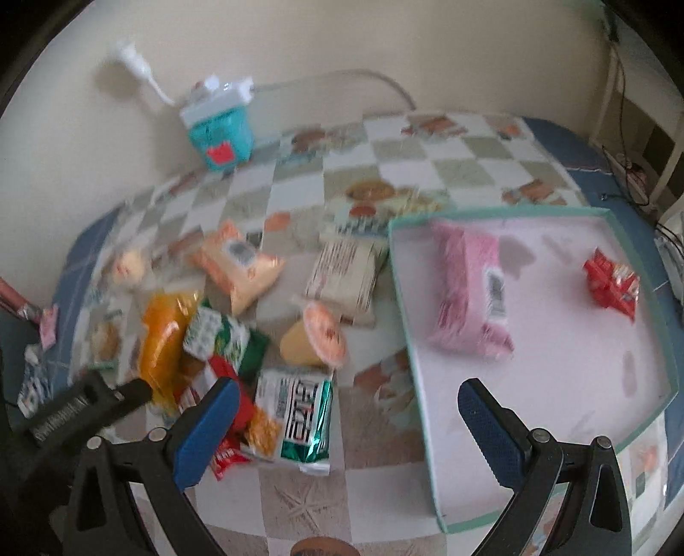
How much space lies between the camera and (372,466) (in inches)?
6.09

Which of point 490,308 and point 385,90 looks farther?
point 385,90

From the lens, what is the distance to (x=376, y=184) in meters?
0.27

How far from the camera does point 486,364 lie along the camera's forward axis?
170 millimetres

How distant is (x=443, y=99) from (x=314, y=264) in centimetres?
39.1

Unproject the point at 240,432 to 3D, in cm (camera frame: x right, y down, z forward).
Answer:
(-7.4, 9.1, 15.6)

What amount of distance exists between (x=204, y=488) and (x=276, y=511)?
0.221 ft

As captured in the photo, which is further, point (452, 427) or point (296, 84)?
point (296, 84)

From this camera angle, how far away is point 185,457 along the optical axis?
5.8 centimetres

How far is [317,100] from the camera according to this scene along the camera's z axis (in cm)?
33.0

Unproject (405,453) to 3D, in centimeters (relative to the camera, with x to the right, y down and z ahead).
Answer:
(4.0, 10.4, 15.6)

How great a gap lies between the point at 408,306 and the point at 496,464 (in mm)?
144

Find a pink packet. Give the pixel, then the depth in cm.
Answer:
(470, 295), 16.0 cm

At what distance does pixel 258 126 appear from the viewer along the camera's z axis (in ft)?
1.17

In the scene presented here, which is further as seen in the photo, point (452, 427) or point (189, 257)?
point (189, 257)

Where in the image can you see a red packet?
(612, 285)

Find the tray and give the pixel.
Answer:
[667,342]

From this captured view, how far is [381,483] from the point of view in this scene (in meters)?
0.15

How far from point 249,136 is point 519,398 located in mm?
481

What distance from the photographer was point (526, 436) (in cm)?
6.0
